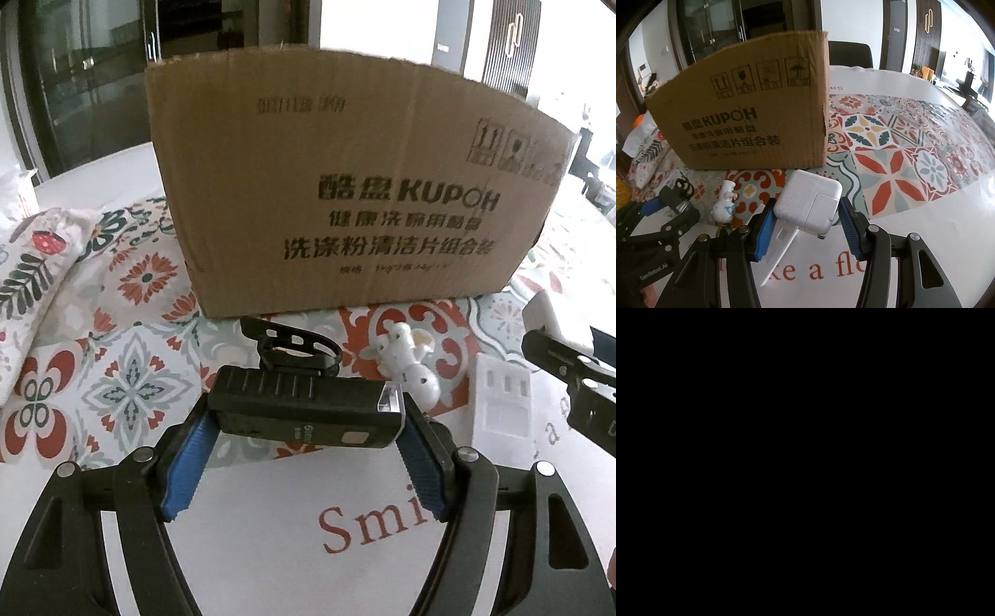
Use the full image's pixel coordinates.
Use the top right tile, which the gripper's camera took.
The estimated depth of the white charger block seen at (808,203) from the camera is 0.099 m.
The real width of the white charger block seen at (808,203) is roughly 0.041 m.
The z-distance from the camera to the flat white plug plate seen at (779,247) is 0.115 m.
